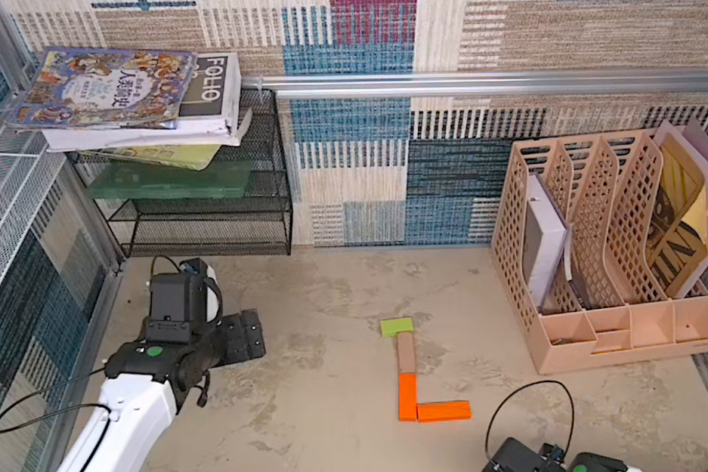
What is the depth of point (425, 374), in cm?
103.1
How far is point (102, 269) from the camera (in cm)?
124.3
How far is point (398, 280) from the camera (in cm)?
118.6
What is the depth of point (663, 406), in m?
0.993
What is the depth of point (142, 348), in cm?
59.8
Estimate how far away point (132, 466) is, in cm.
51.1
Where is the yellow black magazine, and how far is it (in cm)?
(678, 237), 99.6 cm
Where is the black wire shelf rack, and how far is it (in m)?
(146, 228), 1.210 m
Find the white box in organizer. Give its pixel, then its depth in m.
(544, 231), 0.959 m
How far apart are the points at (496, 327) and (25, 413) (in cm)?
83.6
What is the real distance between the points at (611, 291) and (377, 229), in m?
0.485
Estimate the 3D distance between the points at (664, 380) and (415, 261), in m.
0.522
